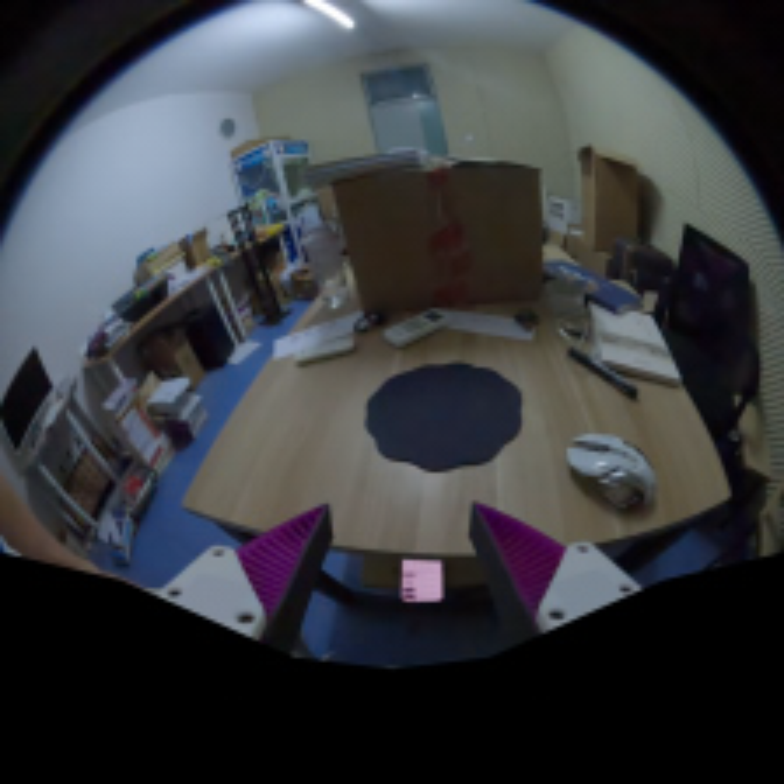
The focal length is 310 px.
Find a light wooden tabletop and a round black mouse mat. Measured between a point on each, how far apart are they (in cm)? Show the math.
Light wooden tabletop: at (299, 439), depth ≈ 42.1 cm
Round black mouse mat: at (442, 414), depth ≈ 40.9 cm
Gap in the image plane ≈ 20.4 cm
Depth gap = 42.1 - 40.9 = 1.2 cm
Straight-line distance = sqrt(gap in the image plane^2 + depth gap^2) = sqrt(20.4^2 + 1.2^2) = 20.4 cm
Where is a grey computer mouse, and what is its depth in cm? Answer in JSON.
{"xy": [610, 463], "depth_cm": 25.6}
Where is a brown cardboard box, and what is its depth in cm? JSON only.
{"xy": [435, 239], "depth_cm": 55.1}
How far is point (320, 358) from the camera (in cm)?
57.1
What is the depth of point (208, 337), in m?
1.986
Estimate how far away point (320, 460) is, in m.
0.385
